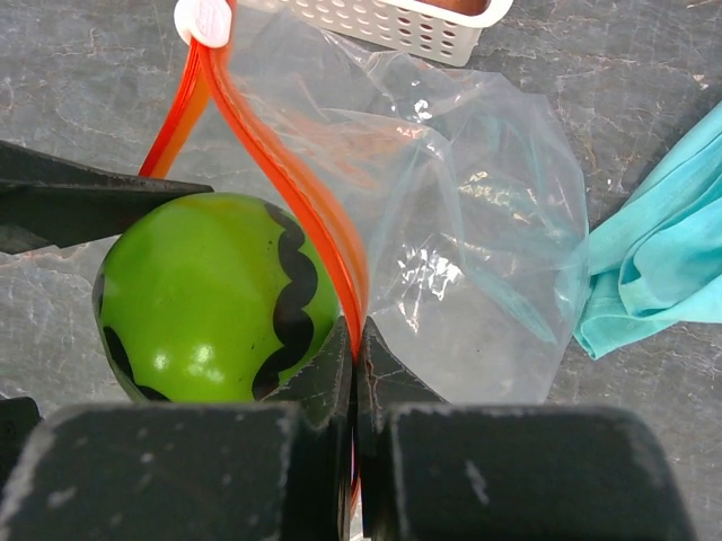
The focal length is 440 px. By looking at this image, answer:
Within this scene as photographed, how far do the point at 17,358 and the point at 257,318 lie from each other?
1.253 ft

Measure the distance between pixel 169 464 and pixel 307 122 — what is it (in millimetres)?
331

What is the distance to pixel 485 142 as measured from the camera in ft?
1.063

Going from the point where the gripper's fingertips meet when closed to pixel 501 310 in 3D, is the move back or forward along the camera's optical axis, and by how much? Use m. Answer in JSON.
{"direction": "forward", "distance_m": 0.181}

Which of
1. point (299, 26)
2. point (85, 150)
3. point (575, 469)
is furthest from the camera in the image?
point (85, 150)

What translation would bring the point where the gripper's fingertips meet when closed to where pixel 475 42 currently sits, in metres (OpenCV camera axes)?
(0.073, -0.159, 0.121)

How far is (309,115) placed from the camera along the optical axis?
33.7 cm

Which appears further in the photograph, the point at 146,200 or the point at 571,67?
the point at 571,67

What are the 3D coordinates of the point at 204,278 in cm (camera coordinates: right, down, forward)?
(-4.2, 0.2, 11.9)

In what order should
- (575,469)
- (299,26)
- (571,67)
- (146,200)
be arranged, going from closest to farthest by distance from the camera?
(575,469), (146,200), (571,67), (299,26)

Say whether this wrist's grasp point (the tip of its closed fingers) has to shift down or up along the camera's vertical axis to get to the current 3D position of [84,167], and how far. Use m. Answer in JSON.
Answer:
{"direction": "up", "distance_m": 0.049}

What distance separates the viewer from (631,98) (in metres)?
0.311

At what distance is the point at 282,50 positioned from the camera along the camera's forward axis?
33.9 centimetres

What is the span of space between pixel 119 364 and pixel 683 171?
34.7 cm

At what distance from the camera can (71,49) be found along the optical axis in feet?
1.183

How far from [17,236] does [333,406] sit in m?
0.131

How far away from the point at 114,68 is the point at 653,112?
1.365 ft

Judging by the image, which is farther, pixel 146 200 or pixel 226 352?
pixel 146 200

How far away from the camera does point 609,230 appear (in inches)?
12.18

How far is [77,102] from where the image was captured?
1.189ft

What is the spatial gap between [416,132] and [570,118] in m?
0.111

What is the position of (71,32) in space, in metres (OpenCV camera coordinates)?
(-0.239, -0.198, 0.360)

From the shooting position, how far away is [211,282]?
0.119 metres

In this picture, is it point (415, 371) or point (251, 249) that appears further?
point (415, 371)

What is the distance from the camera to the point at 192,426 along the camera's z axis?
33mm

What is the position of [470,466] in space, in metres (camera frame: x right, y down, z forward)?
(0.008, 0.014, 0.031)

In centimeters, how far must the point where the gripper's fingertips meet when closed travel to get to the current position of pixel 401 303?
19.0
